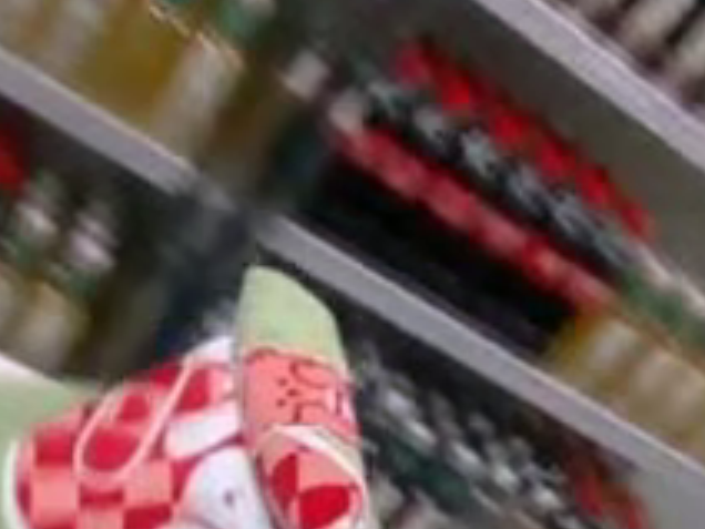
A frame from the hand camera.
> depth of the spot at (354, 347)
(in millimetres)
The depth is 1473 mm.
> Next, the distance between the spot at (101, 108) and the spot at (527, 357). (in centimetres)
That's roughly 60.3 cm.
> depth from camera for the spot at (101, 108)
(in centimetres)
Close to 116.8 cm.
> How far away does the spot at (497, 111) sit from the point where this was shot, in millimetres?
Estimated at 1314 mm.
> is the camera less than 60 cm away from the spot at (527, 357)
No
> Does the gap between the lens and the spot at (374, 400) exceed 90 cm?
Yes
